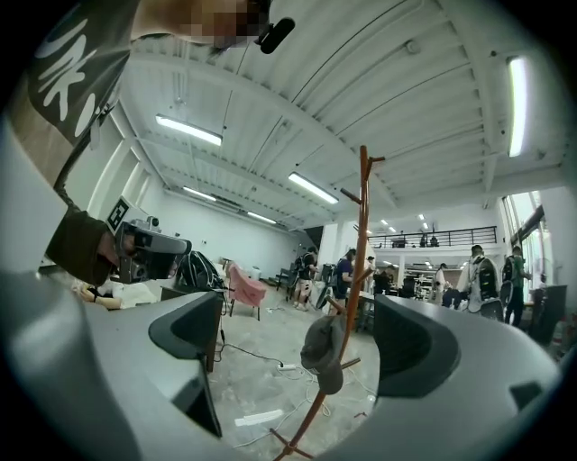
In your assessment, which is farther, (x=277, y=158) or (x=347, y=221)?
(x=347, y=221)

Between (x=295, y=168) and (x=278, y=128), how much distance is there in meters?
0.938

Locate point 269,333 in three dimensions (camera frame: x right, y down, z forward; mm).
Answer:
(-307, 1659, 1826)

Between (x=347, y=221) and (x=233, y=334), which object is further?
(x=347, y=221)

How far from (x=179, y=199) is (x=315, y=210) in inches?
199.55

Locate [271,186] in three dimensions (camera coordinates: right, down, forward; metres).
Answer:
(-0.420, -1.054, 3.310)

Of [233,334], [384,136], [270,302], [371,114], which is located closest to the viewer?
[371,114]

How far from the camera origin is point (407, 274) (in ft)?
18.531

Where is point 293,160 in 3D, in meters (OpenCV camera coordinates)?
(0.091, -1.269, 2.374)

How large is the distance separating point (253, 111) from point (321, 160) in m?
1.339

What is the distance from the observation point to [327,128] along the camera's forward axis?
5.129ft

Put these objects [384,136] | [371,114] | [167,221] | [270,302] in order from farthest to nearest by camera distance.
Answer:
[167,221] → [270,302] → [384,136] → [371,114]

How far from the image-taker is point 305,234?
579.5 centimetres

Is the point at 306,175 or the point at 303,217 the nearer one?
the point at 306,175

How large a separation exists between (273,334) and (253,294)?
0.755 meters

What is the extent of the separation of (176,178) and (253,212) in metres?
2.921

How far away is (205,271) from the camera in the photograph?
1.048 m

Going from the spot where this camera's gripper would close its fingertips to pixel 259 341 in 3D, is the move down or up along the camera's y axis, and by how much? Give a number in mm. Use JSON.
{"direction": "down", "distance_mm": 1522}

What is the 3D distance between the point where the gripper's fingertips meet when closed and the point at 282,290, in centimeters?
534.9

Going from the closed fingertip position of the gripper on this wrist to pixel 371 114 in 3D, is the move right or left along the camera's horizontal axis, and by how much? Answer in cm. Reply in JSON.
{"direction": "right", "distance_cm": 99.2}

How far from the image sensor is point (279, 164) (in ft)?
8.360

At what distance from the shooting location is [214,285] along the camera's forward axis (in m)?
1.055

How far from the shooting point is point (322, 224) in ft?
14.848

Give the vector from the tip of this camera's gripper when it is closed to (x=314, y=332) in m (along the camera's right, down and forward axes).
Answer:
(0.089, 0.280, 0.263)

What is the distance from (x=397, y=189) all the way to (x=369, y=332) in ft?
10.004

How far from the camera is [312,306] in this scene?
3.369 metres

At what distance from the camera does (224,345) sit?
4.142ft
